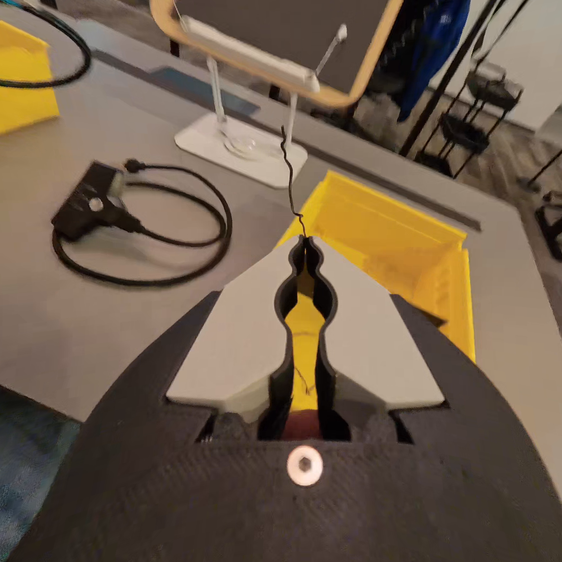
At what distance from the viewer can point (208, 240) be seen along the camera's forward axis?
41.2 centimetres

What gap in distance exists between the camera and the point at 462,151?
270.3cm

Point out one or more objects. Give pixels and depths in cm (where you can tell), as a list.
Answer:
- white stand (242, 149): 54.6 cm
- HDMI switch (87, 201): 35.1 cm
- tilted wood-framed board (283, 7): 40.2 cm
- thin crinkly black wire (290, 179)
- black cord (183, 244)

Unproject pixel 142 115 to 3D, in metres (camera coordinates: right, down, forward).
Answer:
(-0.262, -0.317, 0.559)

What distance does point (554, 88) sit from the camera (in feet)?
10.563

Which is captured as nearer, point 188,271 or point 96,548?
point 96,548

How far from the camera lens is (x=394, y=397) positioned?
0.211 ft

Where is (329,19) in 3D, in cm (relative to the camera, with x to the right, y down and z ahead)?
(7.1, -38.3, 40.0)

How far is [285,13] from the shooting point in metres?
0.403

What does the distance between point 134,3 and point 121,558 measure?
168.94 inches

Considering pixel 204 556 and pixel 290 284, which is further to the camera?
pixel 290 284

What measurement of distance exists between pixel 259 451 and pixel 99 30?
106.1 cm

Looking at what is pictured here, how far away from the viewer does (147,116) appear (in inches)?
22.07

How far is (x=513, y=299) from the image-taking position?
475 millimetres

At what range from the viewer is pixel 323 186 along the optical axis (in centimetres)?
39.3

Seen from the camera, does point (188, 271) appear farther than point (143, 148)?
No

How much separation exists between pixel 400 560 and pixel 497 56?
492.0cm

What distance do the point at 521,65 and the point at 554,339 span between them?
4.585 metres
